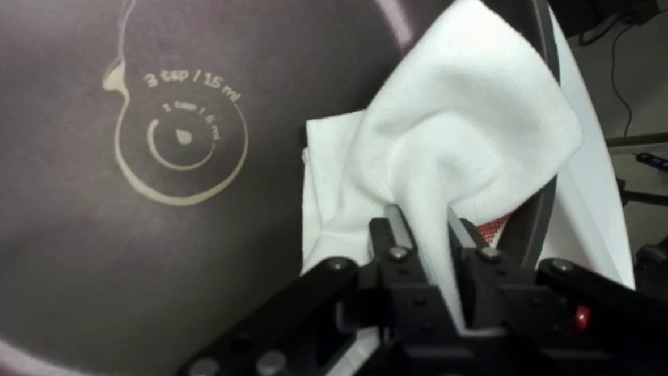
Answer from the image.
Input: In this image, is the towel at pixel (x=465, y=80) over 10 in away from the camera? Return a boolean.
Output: false
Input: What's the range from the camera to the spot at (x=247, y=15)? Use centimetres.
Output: 19.4
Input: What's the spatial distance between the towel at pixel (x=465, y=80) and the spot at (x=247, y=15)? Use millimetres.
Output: 105
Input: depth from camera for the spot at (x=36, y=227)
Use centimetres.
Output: 17.2
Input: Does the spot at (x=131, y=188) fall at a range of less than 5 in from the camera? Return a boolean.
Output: false
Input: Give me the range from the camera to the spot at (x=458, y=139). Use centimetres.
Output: 16.3
